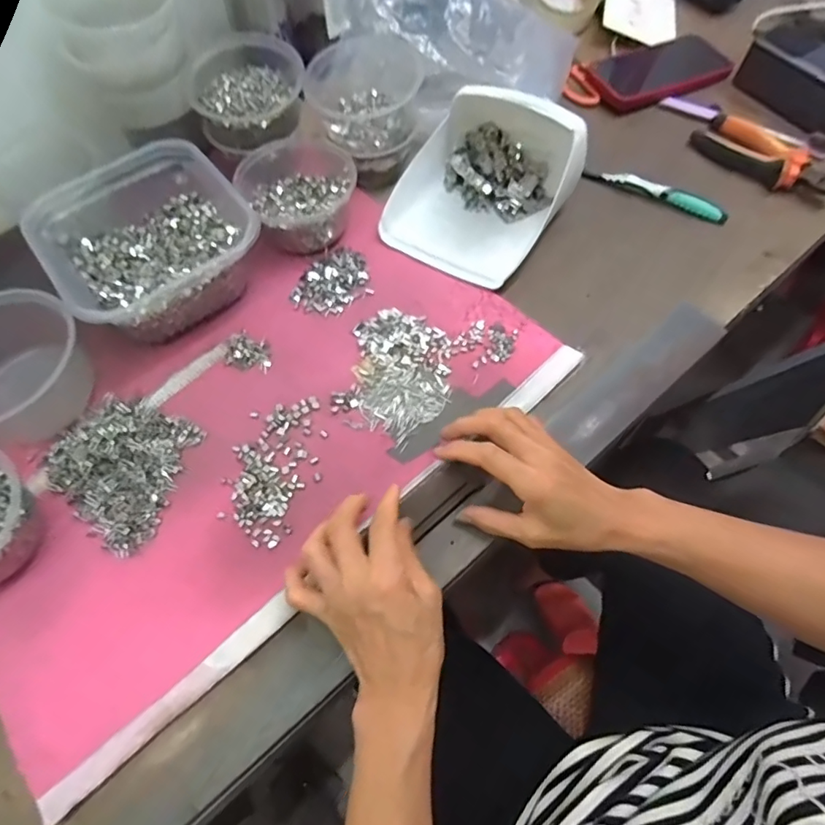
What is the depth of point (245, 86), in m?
0.51
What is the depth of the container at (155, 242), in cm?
48.7
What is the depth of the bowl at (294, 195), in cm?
52.4
